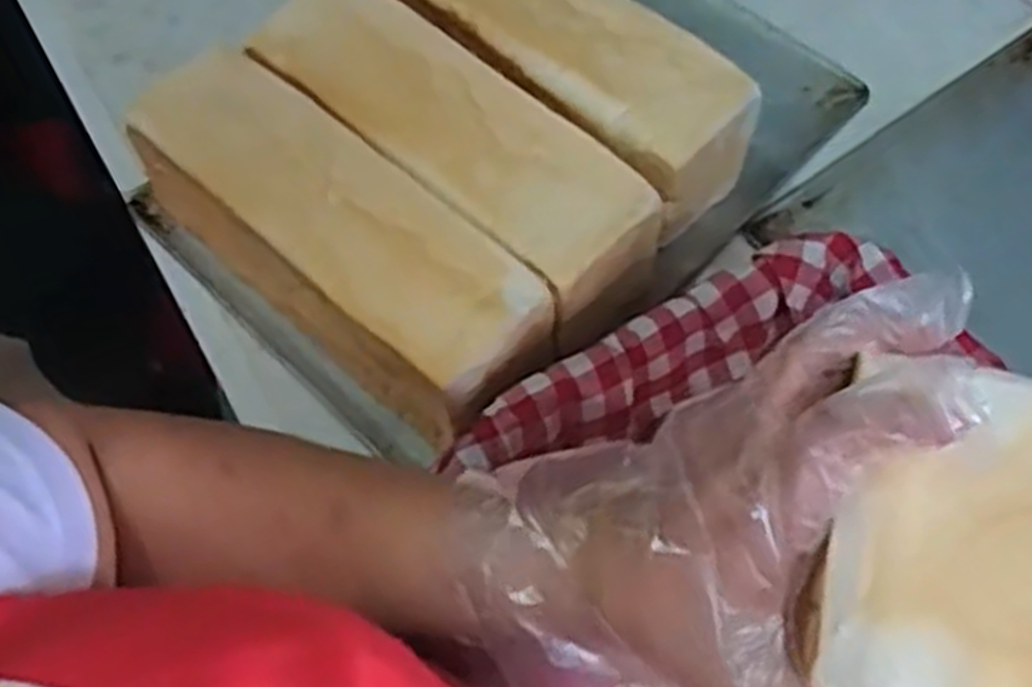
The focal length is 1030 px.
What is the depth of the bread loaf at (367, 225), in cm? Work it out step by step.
Opposite edges: (154, 82), (512, 381)
Real span ≈ 29.2 cm
Span in pixels = √((512 − 154)² + (381 − 82)²) = 466 px
Depth = focal length × real span ÷ span in pixels = 1030 × 29.2 ÷ 466 = 64.5 cm
